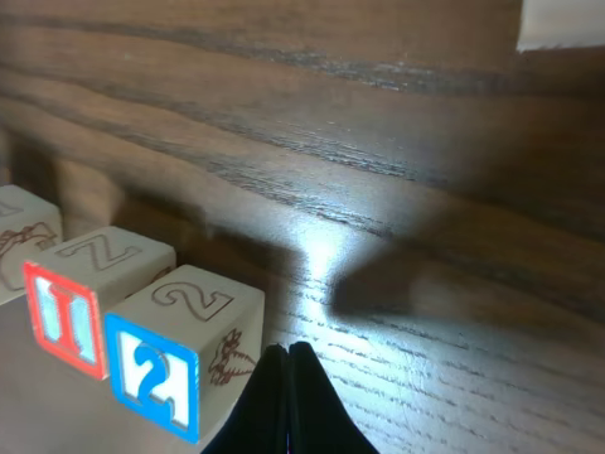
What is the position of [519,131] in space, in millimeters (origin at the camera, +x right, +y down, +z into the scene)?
(38, -17, 74)

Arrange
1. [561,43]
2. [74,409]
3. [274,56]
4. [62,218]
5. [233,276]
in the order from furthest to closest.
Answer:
[74,409], [62,218], [233,276], [274,56], [561,43]

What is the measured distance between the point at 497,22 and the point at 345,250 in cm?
5.3

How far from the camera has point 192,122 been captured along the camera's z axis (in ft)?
0.34

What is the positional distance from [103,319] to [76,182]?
5.4 centimetres

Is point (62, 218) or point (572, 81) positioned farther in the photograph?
point (62, 218)

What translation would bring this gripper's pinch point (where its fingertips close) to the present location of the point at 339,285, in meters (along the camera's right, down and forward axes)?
(0.014, -0.020, 0.005)

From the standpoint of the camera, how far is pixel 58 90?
120mm

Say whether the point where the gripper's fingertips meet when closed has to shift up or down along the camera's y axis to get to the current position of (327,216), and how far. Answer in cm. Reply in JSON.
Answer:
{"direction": "up", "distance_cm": 3.7}

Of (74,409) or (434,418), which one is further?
(74,409)

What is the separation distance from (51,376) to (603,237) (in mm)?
212

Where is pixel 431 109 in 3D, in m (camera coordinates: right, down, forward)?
(0.024, -0.022, 0.079)

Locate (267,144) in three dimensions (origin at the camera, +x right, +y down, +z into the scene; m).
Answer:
(-0.008, -0.019, 0.096)

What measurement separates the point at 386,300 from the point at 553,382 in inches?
1.44

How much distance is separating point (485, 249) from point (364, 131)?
3.4 cm

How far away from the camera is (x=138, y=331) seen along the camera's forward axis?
3.63 inches

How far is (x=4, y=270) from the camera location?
0.415 feet

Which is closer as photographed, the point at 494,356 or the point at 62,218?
the point at 494,356

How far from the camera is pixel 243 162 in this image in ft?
0.33

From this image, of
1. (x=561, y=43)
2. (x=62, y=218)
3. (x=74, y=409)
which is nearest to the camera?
(x=561, y=43)

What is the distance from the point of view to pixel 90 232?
12.3 centimetres

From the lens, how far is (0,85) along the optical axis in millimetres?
131

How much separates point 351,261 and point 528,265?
36mm

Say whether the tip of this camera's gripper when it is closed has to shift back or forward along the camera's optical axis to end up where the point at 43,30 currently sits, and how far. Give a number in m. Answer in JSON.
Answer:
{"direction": "forward", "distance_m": 0.020}

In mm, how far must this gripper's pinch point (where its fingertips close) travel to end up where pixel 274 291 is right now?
23

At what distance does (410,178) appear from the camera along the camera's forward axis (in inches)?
3.32

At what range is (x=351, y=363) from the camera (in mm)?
106
